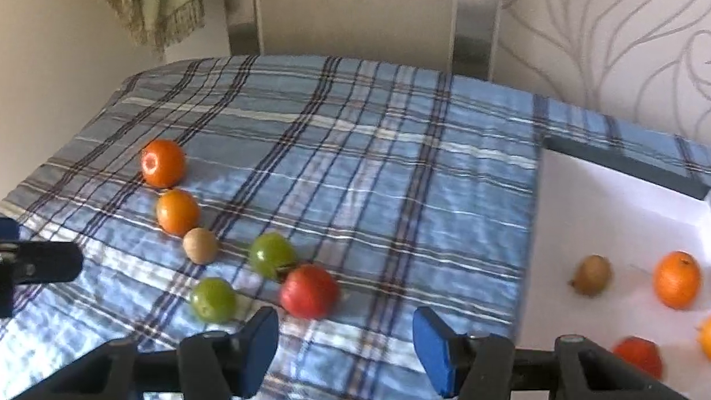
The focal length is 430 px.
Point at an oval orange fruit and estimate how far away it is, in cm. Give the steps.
Position in the image: (177, 207)
Opposite edges: (178, 189), (178, 236)
Apparent size = 236 − 189 = 47 px
Physical size ≈ 3.2 cm
Distance = focal length × physical size ÷ apparent size = 430 × 3.2 ÷ 47 = 29.3 cm
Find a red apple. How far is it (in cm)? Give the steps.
Position in the image: (308, 290)
Opposite edges: (285, 279), (333, 306)
Apparent size = √((333 − 285)² + (306 − 279)²) = 55 px
Physical size ≈ 2.9 cm
Distance = focal length × physical size ÷ apparent size = 430 × 2.9 ÷ 55 = 22.7 cm
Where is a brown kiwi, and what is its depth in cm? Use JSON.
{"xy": [593, 274], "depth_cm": 22.3}
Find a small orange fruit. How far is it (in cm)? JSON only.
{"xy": [676, 276], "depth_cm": 20.7}
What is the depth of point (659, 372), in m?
0.158
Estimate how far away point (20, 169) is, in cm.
47.8
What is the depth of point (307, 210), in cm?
30.6
